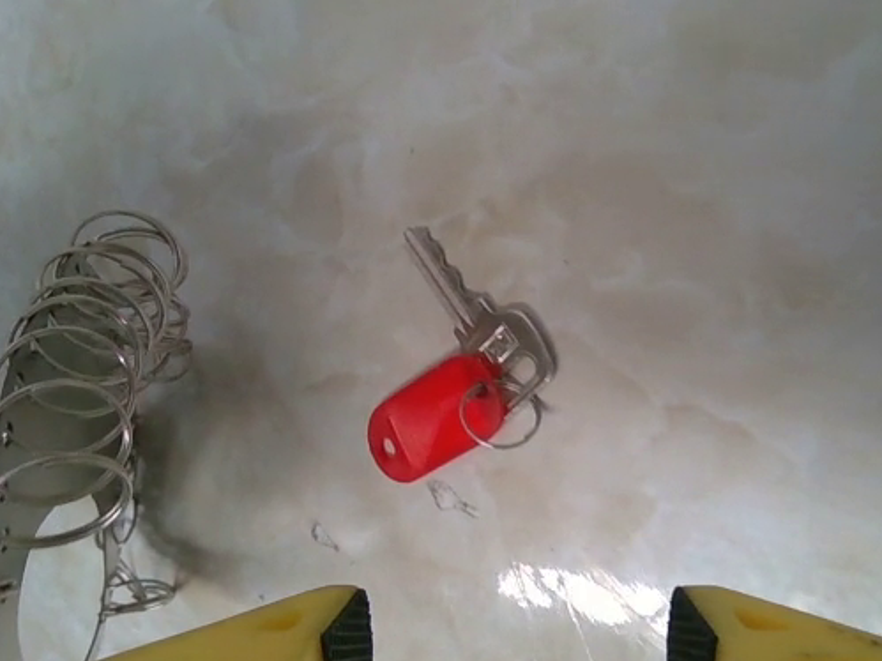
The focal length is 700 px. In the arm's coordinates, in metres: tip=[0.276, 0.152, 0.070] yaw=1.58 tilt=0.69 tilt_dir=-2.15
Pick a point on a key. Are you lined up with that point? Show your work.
Key: pixel (428, 421)
Spot straight below the gripper: (686, 505)
Offset right in the image ≈ -0.061 m
Offset up in the image ≈ 0.014 m
Image right, in the arm's axes = (cos(yaw), sin(yaw)) = (cos(1.58), sin(1.58)) = (-0.009, 1.000)
Image up, in the arm's axes = (-sin(yaw), cos(yaw)) = (-1.000, -0.009)
Move = offset right * image right + offset up * image up = -0.061 * (-0.009, 1.000) + 0.014 * (-1.000, -0.009) = (-0.013, -0.061) m
Target = tip + move = (0.276, 0.152) + (-0.013, -0.061) = (0.263, 0.091) m
Length of the move = sqrt((-0.013)^2 + (-0.061)^2) = 0.062 m
Lined up (within 0.02 m)? 0.062 >= 0.02, so no
